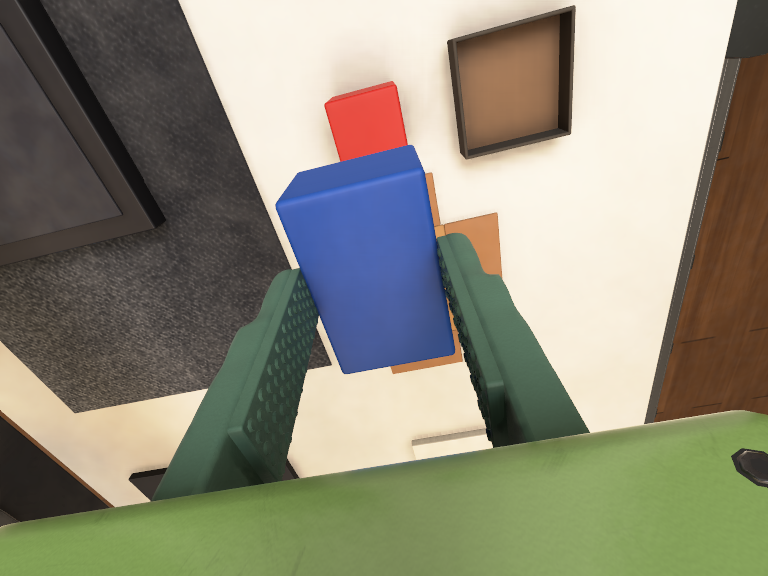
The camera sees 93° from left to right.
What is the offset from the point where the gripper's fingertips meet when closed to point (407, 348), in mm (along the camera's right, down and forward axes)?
(13, 34, 5)

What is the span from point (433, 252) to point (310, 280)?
0.05 m

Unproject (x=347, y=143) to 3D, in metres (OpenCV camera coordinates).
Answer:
(-0.028, -0.112, 0.283)

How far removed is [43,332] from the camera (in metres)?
0.44

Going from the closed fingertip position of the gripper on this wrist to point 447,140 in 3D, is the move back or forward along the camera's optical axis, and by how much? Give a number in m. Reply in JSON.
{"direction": "forward", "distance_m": 0.189}

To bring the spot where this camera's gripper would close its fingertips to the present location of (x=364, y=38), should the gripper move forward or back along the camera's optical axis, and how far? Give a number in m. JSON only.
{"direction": "forward", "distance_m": 0.147}

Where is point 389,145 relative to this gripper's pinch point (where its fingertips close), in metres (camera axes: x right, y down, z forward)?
(0.008, -0.102, 0.138)

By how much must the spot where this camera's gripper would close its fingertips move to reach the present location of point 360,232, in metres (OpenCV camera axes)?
(-0.004, -0.010, -0.022)

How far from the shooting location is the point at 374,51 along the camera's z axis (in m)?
0.30

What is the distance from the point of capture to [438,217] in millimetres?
371

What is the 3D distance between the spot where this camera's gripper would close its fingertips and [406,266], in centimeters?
1.9

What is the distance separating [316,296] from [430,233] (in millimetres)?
48

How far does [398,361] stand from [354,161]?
83 millimetres

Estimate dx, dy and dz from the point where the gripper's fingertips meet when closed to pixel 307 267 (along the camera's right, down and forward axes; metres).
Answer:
(-0.024, 0.002, -0.015)

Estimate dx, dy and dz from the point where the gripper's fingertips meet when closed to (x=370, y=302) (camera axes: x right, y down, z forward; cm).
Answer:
(-0.1, 1.5, -0.7)

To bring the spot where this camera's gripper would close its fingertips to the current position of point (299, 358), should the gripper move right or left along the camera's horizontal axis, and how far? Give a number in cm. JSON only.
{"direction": "left", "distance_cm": 2.2}

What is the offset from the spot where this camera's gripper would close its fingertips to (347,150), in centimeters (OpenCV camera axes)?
(-2.5, -9.8, 14.0)

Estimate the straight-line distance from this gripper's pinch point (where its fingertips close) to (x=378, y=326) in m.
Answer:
0.02

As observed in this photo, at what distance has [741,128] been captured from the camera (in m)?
1.07

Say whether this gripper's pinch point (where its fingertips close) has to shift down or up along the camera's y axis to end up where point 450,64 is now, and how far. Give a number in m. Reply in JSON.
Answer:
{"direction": "up", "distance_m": 0.173}
